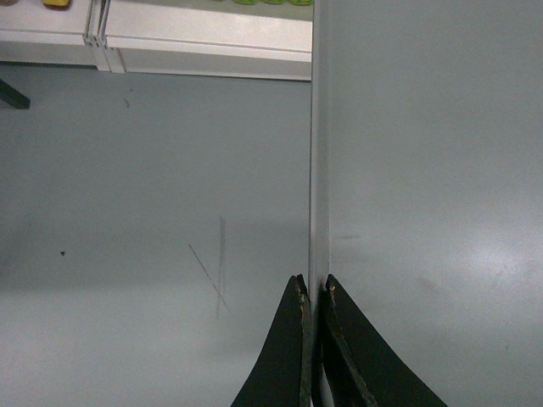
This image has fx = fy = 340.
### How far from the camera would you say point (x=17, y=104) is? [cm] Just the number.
99.6

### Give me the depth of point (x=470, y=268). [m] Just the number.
0.111

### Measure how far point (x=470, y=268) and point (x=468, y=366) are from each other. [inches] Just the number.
1.2

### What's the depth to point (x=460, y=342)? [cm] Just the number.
10.8

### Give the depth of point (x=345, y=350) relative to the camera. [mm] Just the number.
73

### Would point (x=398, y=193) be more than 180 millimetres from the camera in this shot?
No

